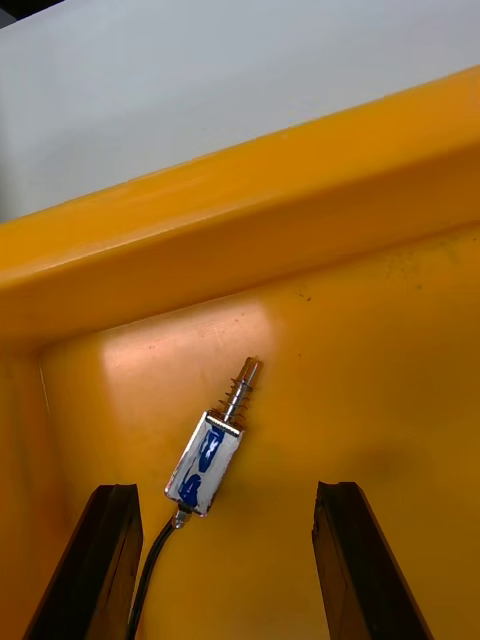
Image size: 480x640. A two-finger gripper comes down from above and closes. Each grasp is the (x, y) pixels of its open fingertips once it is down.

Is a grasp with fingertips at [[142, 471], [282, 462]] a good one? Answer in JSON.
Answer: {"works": true}

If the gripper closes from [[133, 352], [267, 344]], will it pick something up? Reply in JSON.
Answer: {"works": false, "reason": "slips"}

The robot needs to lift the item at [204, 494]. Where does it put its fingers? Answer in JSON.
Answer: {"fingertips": [[169, 419], [264, 470]]}

